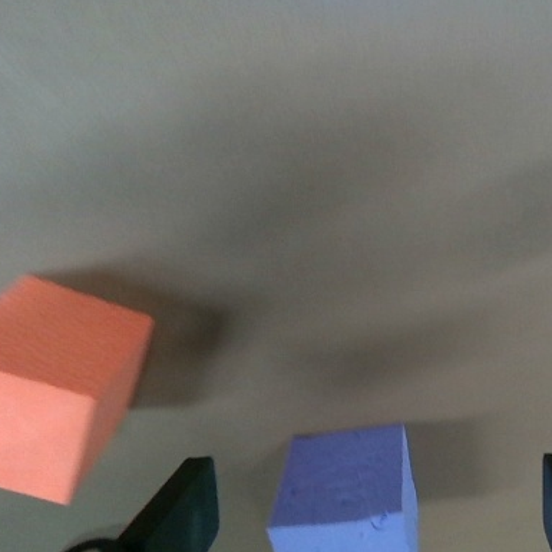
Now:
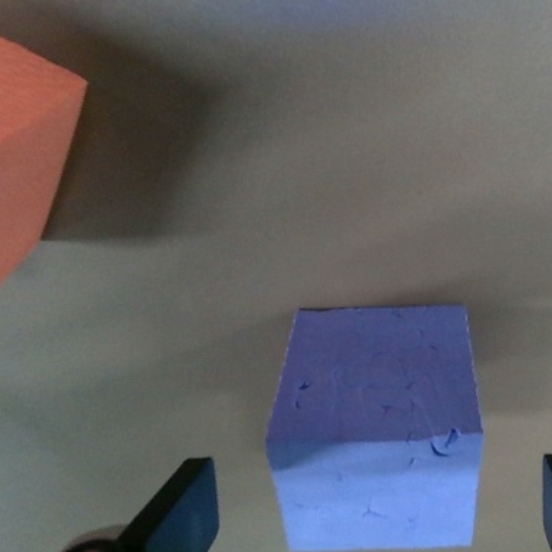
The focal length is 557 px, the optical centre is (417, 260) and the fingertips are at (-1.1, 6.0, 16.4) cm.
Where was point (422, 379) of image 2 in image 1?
[367, 478]
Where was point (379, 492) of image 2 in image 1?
out of view
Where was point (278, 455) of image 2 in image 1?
[277, 539]
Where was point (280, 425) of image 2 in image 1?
[277, 518]
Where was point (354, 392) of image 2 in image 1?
[324, 492]
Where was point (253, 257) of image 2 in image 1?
[259, 406]
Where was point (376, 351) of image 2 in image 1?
[340, 462]
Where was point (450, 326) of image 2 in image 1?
[391, 440]
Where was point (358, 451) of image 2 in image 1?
[326, 532]
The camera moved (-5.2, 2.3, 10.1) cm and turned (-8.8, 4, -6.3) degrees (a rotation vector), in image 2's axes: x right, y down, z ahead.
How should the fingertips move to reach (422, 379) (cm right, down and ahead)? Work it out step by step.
In image 1: (367, 478)
Lens distortion: small
Corrected for the turn = (367, 478) rotated by (8.8, -4, 6.3) degrees = (312, 377)
Disparity in x = 312 - 422 = -110 px
Pixels from centre = 312 - 417 = -105 px
Depth = (focal length * move right - pixels from centre * move ahead) / disparity = (557 * (-5.2) - (-105) * 10.1) / (-110) = (-2896.4 - (-1060.5)) / (-110) = -1835.9 / (-110) = 16.7 cm
Right of the camera = (x - centre x) * depth / focal length = (422 - 417) * 16.7 / 557 = 0.1 cm
Down from the camera = (y - centre y) * depth / focal length = (379 - 260) * 16.7 / 557 = 3.6 cm
Offset = (right, down, depth) - fingertips = (0.1, 3.6, 16.7) - (-1.1, 6.0, 16.4) = (1.2, -2.4, 0.3) cm
Is that point where the fingertips would close? no
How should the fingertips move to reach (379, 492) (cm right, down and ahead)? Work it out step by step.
In image 1: out of view, so can't triangulate
Depth ≈ 16.3 cm
Right of the camera = (x - centre x) * depth / focal length = (379 - 417) * 16.3 / 557 = -1.1 cm
Down from the camera = (y - centre y) * depth / focal length = (492 - 260) * 16.3 / 557 = 6.8 cm
Offset = (right, down, depth) - fingertips = (-1.1, 6.8, 16.3) - (-1.1, 6.0, 16.4) = (0.0, 0.8, -0.1) cm
Is that point where the fingertips would close? yes
